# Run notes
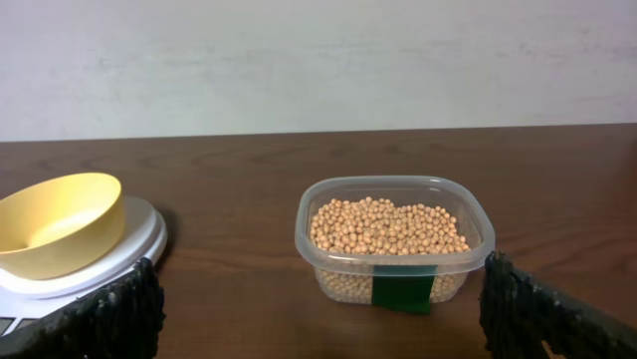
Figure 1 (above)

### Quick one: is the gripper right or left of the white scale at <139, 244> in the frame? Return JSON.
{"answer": "right"}

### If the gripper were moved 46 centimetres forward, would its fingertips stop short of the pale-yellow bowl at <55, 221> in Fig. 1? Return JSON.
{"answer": false}

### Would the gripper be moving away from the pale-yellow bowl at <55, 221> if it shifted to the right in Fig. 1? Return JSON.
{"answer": true}

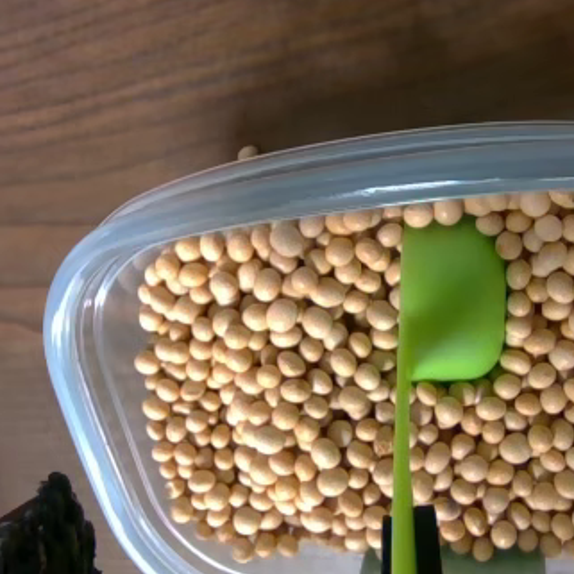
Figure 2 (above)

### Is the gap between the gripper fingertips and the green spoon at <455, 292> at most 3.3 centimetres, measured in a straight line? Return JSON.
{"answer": false}

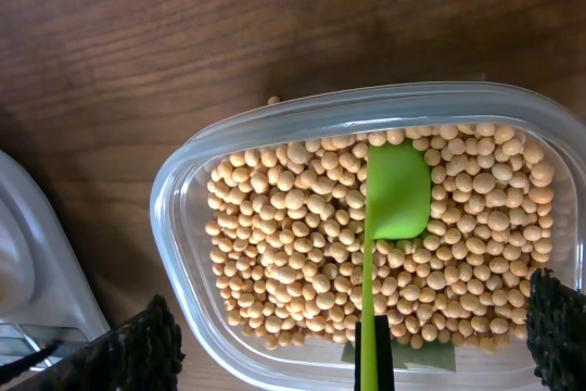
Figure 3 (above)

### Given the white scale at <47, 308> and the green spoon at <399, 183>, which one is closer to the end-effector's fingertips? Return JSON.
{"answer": "green spoon"}

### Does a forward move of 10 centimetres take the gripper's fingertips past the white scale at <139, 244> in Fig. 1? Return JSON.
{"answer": false}

